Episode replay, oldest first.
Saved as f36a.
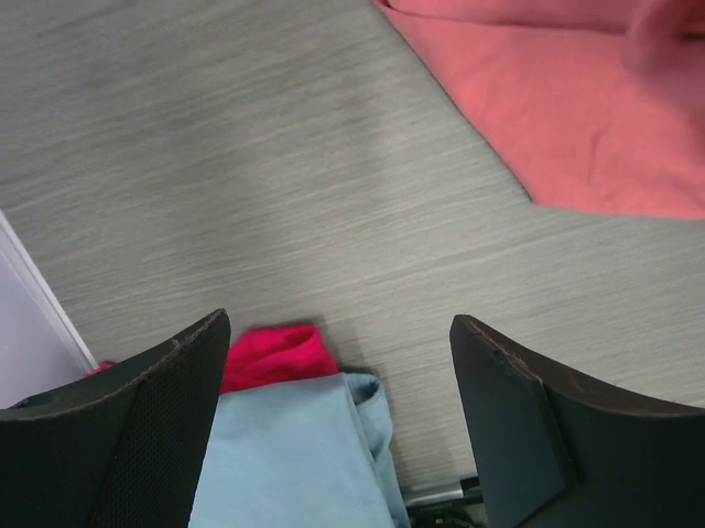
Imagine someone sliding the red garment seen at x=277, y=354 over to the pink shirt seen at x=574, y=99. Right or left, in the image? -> right
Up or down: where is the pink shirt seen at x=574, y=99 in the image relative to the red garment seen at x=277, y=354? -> up
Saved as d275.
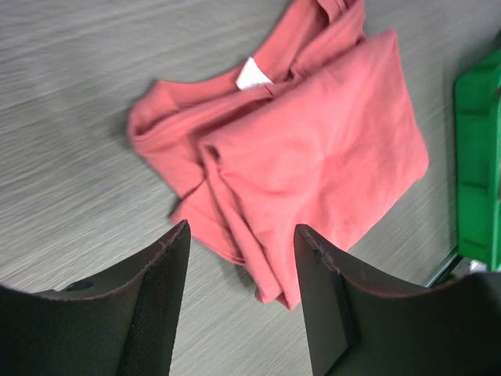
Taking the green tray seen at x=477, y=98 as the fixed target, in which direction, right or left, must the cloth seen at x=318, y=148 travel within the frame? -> right
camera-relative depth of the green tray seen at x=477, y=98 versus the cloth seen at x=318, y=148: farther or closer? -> farther
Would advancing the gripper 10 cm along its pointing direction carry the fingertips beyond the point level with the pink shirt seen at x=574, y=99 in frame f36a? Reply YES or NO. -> NO
